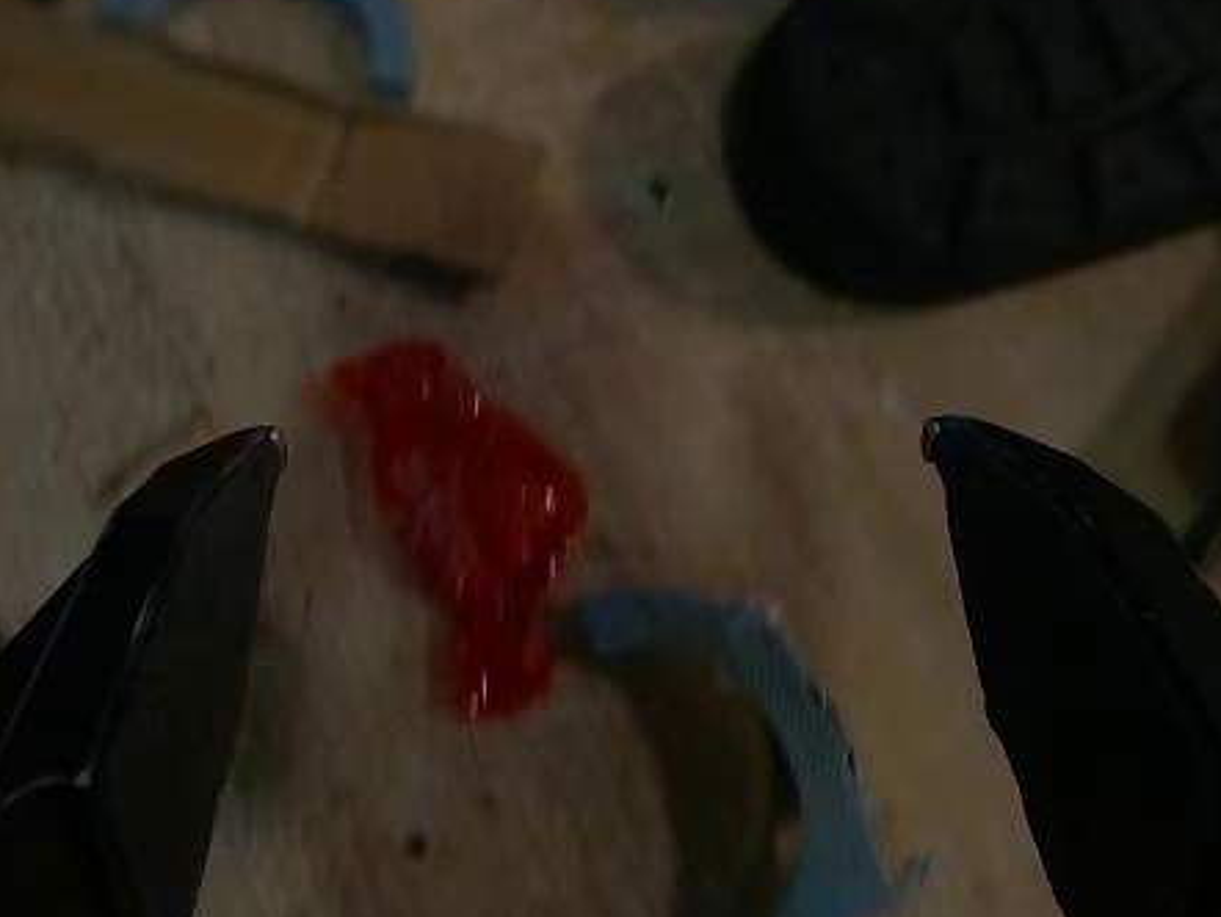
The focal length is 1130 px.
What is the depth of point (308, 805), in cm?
17.7
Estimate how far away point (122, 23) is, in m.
0.232
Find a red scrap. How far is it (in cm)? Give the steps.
Position in the image: (457, 504)
Endpoints: (414, 340), (550, 681)
Apparent span = √((550 − 414)² + (681 − 340)²) = 367 px
Real span ≈ 6.4 cm
Depth = focal length × real span ÷ apparent span = 1130 × 6.4 ÷ 367 = 19.7 cm
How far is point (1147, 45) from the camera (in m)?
0.202
